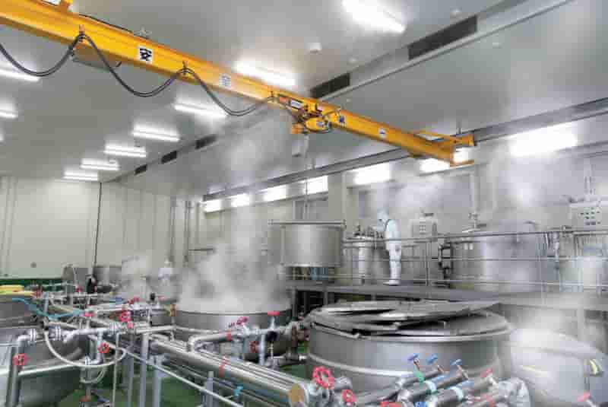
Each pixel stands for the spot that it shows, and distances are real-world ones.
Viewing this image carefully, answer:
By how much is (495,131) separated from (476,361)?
558 centimetres

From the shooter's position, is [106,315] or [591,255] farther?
[591,255]

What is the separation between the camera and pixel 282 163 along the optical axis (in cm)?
886

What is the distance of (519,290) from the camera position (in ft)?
17.5

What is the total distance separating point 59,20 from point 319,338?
126 inches

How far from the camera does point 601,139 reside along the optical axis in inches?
233

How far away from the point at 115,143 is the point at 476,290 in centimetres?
710

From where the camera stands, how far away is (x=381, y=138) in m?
5.50

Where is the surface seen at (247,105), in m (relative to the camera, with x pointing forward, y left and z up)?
(5.84, 0.86, 1.48)

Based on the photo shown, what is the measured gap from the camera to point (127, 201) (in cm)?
1209

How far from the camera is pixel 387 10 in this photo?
371 centimetres

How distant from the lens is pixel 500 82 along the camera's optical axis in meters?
4.99

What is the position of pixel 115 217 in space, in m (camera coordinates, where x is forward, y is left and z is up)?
(11.82, 5.79, -0.42)

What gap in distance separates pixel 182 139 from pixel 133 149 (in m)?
1.38

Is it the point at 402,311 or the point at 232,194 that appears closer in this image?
the point at 402,311

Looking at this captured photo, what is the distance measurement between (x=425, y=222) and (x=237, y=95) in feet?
14.3

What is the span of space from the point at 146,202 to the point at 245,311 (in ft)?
33.9

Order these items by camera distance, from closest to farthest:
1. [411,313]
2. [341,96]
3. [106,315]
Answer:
[411,313] < [106,315] < [341,96]

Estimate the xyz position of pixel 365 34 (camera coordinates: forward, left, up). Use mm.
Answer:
(4078, -655, 1784)

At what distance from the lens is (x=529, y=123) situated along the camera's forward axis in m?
6.16

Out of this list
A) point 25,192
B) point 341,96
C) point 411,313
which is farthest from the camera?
point 25,192

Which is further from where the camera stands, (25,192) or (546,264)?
(25,192)

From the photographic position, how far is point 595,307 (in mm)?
3193
